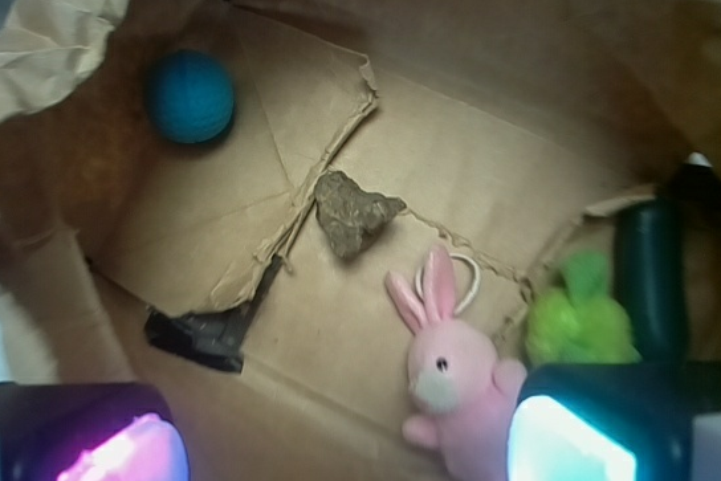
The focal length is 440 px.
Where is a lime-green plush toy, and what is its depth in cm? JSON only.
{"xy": [578, 325], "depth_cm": 16.5}
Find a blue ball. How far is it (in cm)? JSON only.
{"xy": [190, 100], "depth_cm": 18.2}
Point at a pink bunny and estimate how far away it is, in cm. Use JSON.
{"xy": [463, 388], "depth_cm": 15.9}
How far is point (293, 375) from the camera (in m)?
0.199
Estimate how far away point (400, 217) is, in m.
0.202
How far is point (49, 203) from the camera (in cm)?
14.2
